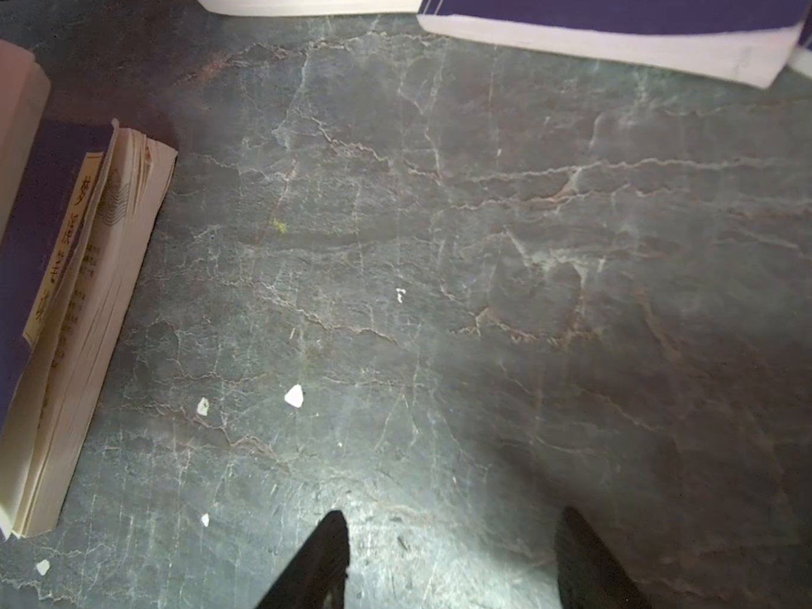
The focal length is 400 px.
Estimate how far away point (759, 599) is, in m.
0.111
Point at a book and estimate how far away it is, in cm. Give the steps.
Position in the image: (692, 14)
Endpoints: (419, 21), (803, 21)
Size in pixels = 803 - 419 = 384 px
Actual size ~ 13.3 cm
Distance from the camera = focal length * actual size / size in pixels = 400 * 13.3 / 384 = 13.9 cm
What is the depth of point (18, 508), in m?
0.187
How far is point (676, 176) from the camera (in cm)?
13.6
